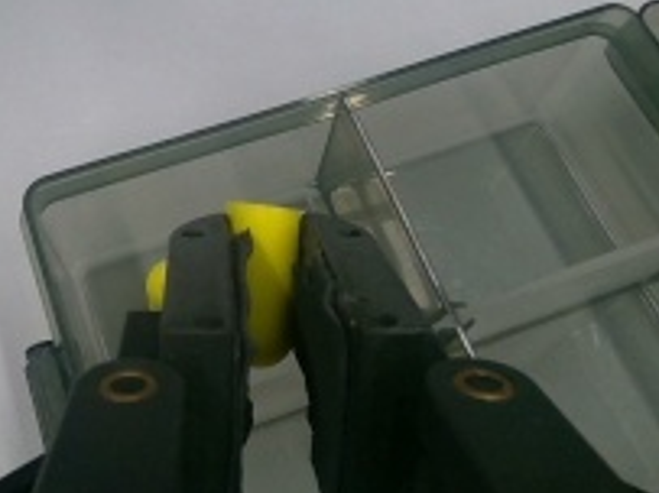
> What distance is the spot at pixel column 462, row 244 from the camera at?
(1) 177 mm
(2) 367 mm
1
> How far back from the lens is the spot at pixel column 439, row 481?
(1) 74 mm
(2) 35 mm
1
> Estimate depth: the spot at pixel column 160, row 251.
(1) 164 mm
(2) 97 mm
1
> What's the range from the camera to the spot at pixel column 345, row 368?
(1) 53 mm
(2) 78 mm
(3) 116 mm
2
